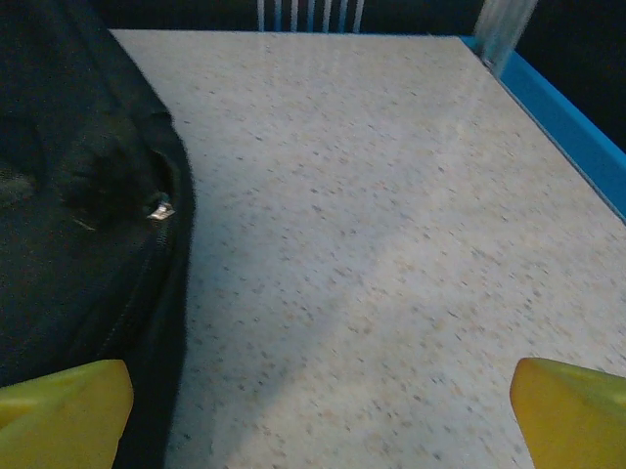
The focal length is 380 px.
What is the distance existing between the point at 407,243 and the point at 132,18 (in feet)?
1.23

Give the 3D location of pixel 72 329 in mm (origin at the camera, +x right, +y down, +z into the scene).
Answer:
(-75, 28, 117)

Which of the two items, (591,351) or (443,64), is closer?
(591,351)

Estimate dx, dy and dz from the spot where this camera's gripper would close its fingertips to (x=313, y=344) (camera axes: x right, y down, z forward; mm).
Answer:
(-2, 17, 93)

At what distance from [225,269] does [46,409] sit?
141 millimetres

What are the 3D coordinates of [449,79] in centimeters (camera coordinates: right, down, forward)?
(13.2, -15.6, 37.3)

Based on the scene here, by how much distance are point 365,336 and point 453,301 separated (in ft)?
0.18

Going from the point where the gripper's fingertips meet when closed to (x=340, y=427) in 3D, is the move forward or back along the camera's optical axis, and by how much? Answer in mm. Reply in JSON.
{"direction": "forward", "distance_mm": 70}

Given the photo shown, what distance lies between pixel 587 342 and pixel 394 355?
4.19 inches

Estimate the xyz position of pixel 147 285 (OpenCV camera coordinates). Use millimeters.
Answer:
(-55, 16, 126)

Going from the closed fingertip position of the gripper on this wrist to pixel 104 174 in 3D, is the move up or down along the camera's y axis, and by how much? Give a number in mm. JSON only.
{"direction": "up", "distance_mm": 62}

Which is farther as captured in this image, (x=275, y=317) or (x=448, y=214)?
(x=448, y=214)

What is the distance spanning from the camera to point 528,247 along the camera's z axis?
24.0 cm

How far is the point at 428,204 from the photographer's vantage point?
0.26 m

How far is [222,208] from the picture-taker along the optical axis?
23.7cm

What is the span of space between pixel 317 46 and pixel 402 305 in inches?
11.86

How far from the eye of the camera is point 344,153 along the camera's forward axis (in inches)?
11.11

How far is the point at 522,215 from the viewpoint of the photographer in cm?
25.8

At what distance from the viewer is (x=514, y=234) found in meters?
0.25

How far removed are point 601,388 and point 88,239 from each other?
0.17 m

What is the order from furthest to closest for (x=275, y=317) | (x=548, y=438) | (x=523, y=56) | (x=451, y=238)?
(x=523, y=56) > (x=451, y=238) > (x=275, y=317) > (x=548, y=438)

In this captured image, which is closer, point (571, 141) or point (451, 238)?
point (451, 238)

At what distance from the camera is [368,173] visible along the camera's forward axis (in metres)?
0.27

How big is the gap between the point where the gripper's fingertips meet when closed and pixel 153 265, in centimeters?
7.3

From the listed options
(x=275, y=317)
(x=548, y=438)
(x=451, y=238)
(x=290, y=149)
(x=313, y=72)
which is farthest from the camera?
(x=313, y=72)

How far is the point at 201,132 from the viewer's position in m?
0.28

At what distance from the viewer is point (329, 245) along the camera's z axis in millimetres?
226
